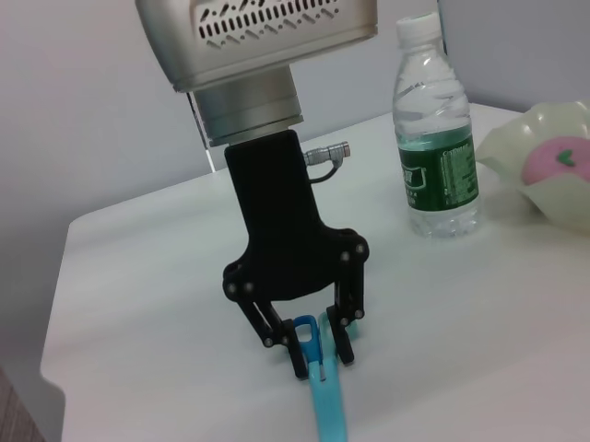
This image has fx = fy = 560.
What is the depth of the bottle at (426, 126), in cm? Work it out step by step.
Real span ≈ 5.7 cm
Endpoints: (396, 130), (470, 121)
Span in the image = sqrt((470 - 396)^2 + (130 - 121)^2) = 75 px
Distance from the camera = focal length * real span / span in the image = 560 * 5.7 / 75 = 42.6 cm
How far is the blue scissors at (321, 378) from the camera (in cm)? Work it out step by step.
Real span ≈ 1.7 cm
Endpoints: (310, 381), (337, 376)
Span in the image = sqrt((337 - 310)^2 + (381 - 376)^2) = 27 px
Distance from the camera = focal length * real span / span in the image = 560 * 1.7 / 27 = 35.3 cm
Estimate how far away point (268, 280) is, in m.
0.317
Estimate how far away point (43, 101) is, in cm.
73.8
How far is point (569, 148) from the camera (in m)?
0.455
